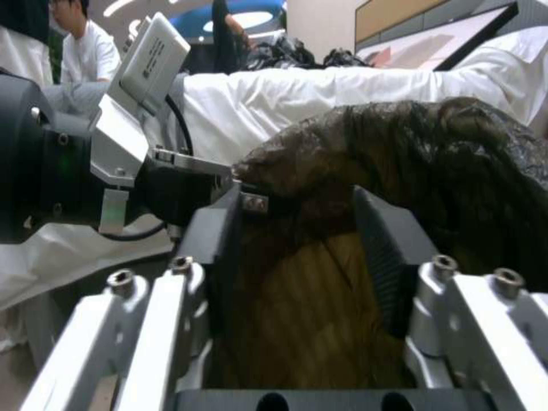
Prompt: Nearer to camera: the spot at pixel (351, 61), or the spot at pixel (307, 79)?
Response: the spot at pixel (307, 79)

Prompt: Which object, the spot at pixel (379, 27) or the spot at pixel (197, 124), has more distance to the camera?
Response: the spot at pixel (379, 27)

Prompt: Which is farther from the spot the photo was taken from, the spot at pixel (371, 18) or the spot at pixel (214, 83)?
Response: the spot at pixel (371, 18)

